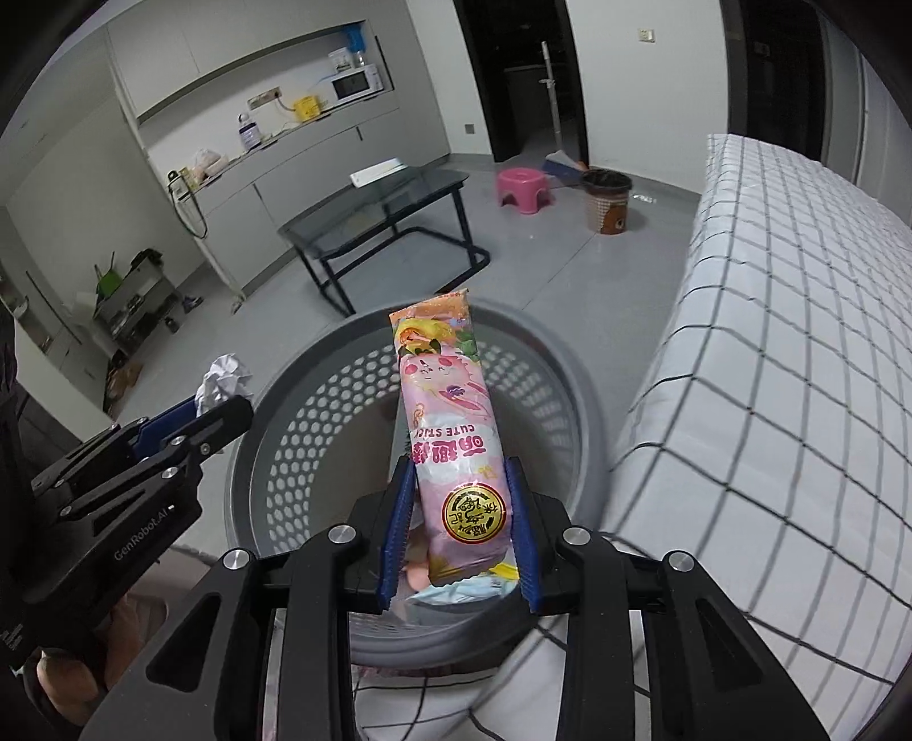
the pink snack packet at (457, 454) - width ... 3.1 cm.
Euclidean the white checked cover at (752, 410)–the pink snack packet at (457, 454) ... 15.5 cm.
